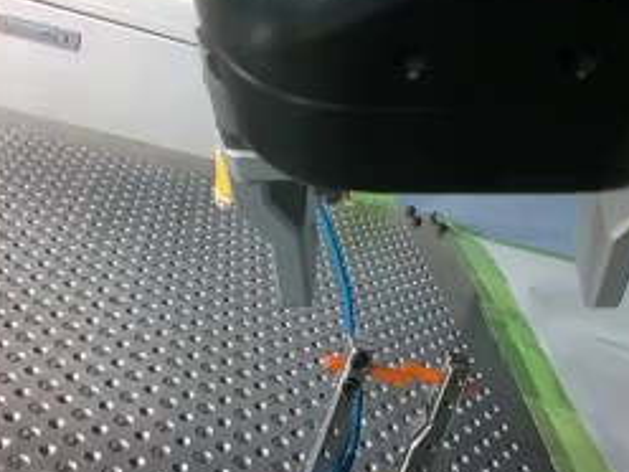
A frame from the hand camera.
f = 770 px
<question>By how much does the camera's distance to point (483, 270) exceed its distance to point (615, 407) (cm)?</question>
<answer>About 17.8 centimeters.</answer>
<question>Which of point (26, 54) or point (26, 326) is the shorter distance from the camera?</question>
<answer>Point (26, 326).</answer>
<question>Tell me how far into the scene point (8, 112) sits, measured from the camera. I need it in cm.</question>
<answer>About 78.3 centimeters.</answer>
